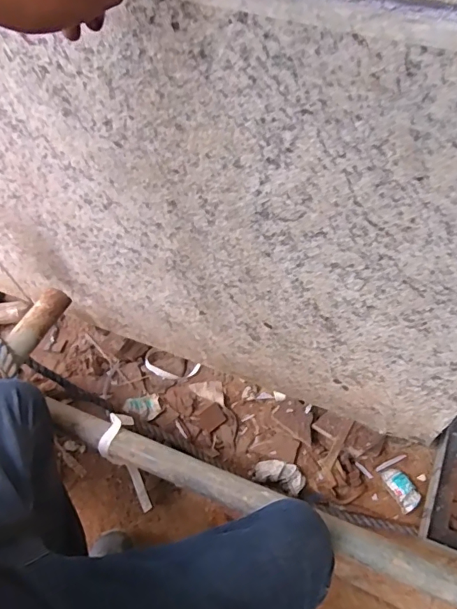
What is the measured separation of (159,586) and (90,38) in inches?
22.54

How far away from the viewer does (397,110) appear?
1.342ft

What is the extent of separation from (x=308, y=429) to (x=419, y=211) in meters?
0.650

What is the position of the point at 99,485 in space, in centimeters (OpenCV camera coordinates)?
(-29.2, 41.2, 105.8)

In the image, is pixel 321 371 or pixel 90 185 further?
pixel 321 371

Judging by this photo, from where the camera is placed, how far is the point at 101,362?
1211 millimetres

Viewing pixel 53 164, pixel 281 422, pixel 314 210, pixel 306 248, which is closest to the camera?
pixel 314 210

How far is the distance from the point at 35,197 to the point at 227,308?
363 millimetres

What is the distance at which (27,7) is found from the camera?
293 millimetres

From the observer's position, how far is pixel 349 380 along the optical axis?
853 millimetres

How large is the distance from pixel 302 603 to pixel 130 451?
36.3 centimetres

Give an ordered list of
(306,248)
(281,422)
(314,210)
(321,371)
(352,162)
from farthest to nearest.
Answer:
(281,422), (321,371), (306,248), (314,210), (352,162)

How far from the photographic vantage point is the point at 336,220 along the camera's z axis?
0.545 metres

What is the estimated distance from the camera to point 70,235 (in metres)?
0.859

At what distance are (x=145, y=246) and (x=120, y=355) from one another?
0.498 metres

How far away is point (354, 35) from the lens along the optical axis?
377 millimetres

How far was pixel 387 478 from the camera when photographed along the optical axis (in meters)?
0.960

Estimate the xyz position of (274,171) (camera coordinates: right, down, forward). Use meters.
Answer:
(0.052, -0.147, 0.528)

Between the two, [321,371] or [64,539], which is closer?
[64,539]

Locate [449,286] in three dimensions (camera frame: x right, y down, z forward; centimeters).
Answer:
(26.6, -2.1, 54.6)

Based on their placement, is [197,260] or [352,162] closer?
[352,162]

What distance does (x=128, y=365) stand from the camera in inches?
47.38

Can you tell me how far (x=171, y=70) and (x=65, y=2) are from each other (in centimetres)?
19.3
